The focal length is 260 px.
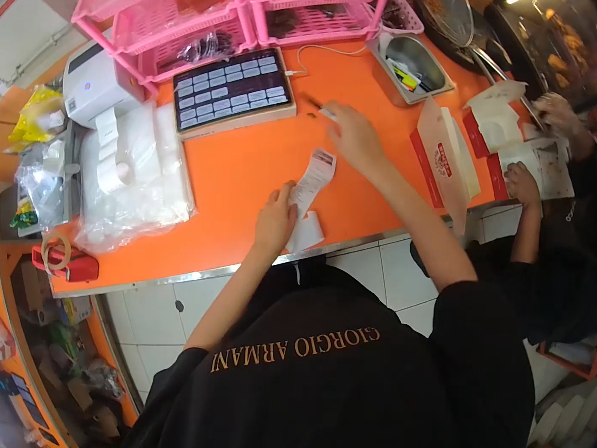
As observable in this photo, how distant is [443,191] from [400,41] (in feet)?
1.288

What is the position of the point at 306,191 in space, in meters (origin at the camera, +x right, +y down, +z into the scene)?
(0.016, -0.065, 0.526)

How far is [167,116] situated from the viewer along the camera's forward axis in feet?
1.697

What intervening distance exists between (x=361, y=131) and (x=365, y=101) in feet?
0.984

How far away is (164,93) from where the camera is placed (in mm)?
539

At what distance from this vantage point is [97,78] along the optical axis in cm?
38.4

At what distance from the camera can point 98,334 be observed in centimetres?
118.9

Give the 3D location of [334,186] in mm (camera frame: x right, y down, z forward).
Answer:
(85, -85, 597)

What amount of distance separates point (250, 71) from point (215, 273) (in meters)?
0.449

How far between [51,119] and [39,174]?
0.150 metres

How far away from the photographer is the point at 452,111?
1.983 ft

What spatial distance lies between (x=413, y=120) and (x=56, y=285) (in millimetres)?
1110

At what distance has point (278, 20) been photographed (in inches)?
20.65

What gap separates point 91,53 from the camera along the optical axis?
0.373 metres

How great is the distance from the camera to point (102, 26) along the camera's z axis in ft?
1.358

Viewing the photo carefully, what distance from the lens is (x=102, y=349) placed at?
3.833ft

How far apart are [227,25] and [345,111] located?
1.526 ft

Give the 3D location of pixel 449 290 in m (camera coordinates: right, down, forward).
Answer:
(1.071, 0.456, 1.555)
